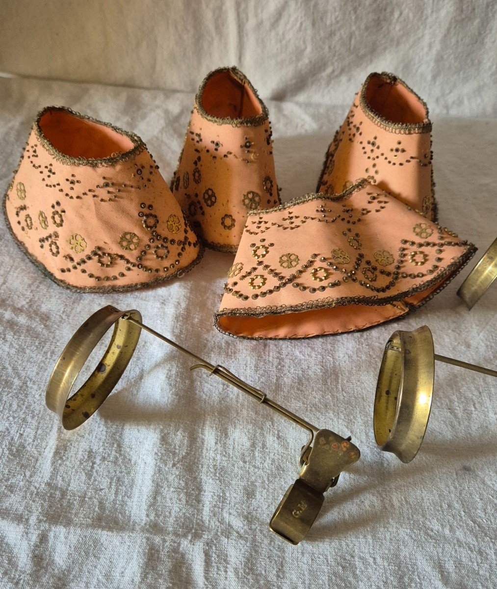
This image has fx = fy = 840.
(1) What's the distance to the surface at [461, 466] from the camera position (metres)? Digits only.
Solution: 0.379
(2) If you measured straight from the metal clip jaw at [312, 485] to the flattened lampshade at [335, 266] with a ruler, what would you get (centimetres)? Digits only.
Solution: 10.9
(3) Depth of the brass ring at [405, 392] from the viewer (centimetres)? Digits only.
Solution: 34.6
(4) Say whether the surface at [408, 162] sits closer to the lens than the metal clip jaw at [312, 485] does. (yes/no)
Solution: no
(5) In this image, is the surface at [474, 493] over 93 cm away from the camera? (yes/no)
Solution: no
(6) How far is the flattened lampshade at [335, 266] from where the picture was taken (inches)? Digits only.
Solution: 16.1
